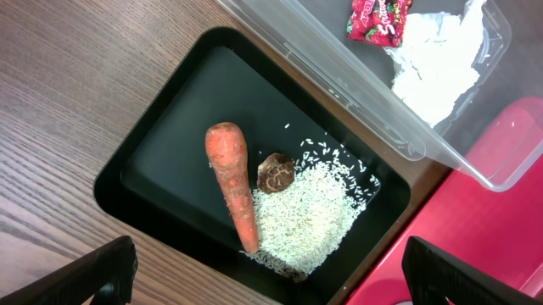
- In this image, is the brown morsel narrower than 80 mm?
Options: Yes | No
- Yes
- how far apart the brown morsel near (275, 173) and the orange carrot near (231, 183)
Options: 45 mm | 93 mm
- 45 mm
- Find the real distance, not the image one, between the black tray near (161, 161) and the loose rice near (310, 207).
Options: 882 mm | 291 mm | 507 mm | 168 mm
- 168 mm
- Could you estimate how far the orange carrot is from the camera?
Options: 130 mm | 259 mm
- 259 mm
